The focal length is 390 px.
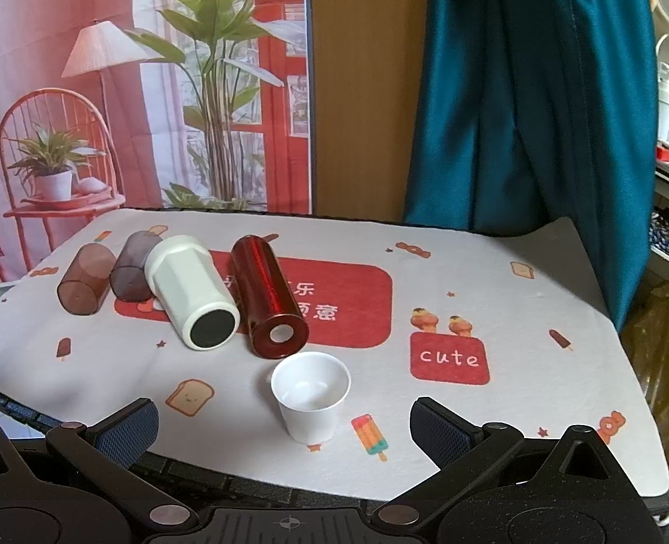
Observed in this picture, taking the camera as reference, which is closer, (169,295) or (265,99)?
(169,295)

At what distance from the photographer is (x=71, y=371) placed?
0.376m

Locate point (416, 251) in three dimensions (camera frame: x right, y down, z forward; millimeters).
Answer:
(136, -35, 631)

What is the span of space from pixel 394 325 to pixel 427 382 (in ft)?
0.318

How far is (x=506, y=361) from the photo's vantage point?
42.5 centimetres

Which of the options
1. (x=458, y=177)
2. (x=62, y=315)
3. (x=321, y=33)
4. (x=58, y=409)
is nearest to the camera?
(x=58, y=409)

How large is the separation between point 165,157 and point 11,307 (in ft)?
1.779

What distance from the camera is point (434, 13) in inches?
19.22

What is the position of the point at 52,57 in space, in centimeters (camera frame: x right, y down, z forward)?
(-67.1, -56.5, 66.5)

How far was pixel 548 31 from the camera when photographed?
36.8 cm

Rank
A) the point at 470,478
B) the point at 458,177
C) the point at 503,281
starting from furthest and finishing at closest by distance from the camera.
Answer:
the point at 458,177, the point at 503,281, the point at 470,478

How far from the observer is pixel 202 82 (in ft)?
2.548

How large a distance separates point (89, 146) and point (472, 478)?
3.503 feet

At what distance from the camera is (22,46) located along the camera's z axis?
0.624 metres

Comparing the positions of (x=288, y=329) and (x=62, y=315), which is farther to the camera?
(x=62, y=315)

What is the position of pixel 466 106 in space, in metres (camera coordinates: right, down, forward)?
(0.213, -0.262, 0.550)

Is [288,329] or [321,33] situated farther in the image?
[321,33]

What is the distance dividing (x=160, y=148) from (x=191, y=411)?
733 mm

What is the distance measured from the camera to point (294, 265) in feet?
1.915

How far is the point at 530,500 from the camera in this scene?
0.175 ft

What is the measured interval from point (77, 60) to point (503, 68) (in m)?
0.909

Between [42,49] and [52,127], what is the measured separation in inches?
8.78

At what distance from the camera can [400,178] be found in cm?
72.3
